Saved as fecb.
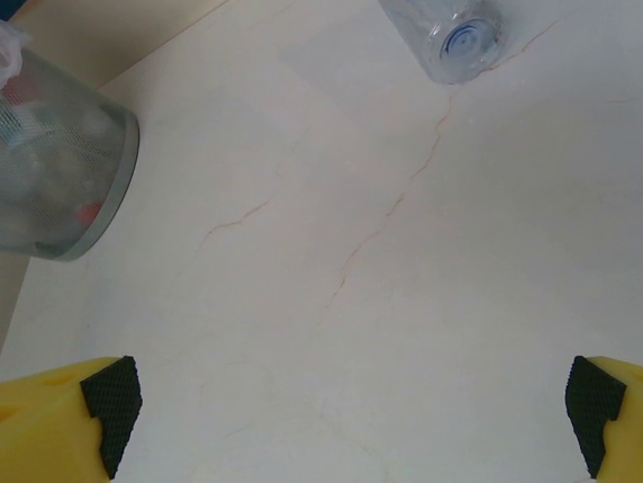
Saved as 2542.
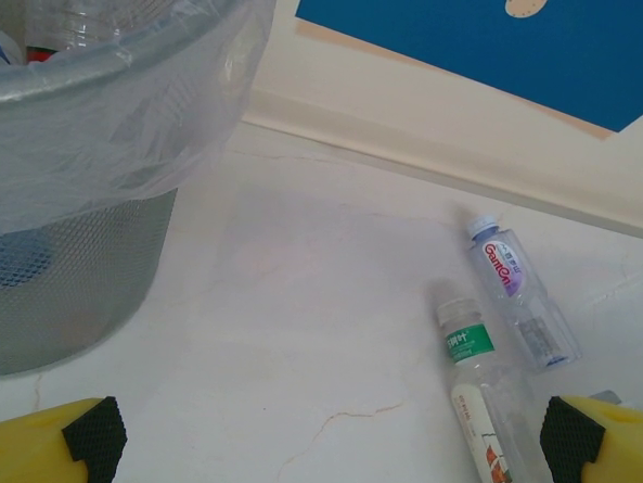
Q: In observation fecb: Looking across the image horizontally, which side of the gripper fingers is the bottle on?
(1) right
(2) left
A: (1)
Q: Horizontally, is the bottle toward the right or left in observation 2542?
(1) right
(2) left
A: (1)
